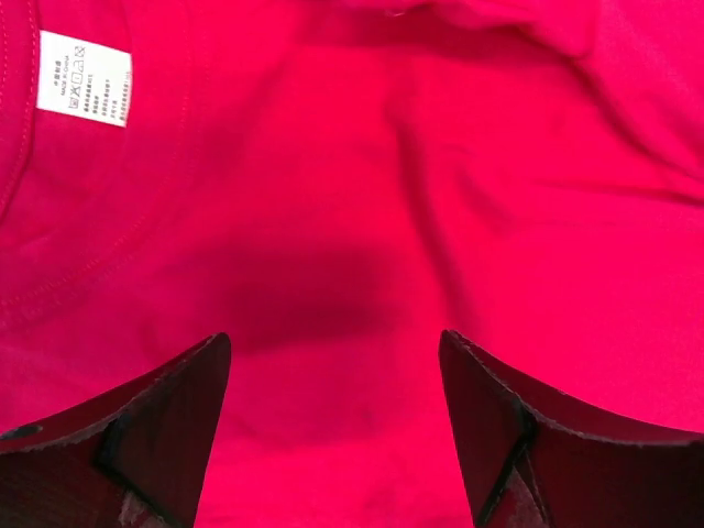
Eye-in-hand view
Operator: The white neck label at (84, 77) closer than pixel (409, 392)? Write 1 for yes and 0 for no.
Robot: 1
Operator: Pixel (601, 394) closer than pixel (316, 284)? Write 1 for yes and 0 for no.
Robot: 0
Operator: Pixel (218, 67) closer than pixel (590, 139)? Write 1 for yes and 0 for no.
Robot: 1
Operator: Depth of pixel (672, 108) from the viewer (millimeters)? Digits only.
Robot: 180
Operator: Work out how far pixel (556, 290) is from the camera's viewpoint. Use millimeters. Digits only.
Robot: 198
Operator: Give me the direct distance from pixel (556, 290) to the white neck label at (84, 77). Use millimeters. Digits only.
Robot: 205
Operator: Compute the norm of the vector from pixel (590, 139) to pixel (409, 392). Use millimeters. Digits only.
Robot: 135
